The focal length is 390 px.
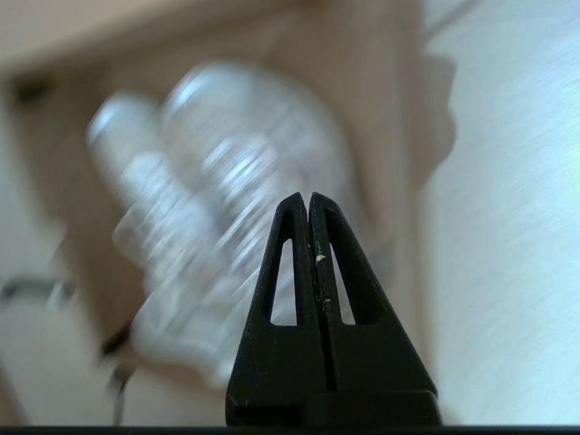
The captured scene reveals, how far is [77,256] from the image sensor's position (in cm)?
36.7

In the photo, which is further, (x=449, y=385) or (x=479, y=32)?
(x=449, y=385)

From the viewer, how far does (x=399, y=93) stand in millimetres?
283

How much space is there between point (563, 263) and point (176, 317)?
302 mm

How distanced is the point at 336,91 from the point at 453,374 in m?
0.265

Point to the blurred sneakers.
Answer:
[212, 229]

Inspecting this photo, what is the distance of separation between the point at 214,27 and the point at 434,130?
191 millimetres

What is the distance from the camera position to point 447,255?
317 mm

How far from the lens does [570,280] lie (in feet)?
0.925

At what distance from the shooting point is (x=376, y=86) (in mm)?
285

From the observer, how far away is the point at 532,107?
0.847 feet

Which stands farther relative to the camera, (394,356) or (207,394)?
(207,394)

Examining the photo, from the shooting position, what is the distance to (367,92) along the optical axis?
288 mm

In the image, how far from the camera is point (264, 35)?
30.5cm

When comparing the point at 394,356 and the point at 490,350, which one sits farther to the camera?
the point at 490,350

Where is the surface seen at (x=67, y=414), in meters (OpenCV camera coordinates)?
(-0.522, 0.462, 0.887)

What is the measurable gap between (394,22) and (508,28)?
71mm

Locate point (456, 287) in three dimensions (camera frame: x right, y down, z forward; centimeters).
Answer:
(13.6, 5.7, 32.3)
